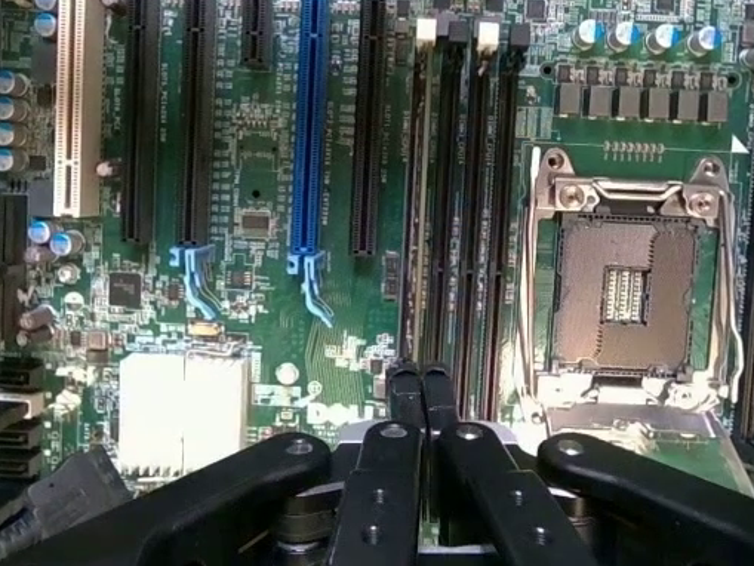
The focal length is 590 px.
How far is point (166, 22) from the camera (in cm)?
20.8
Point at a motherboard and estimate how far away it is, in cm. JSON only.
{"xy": [329, 132], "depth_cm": 21.0}
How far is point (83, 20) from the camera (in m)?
0.19
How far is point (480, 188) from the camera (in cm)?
20.7
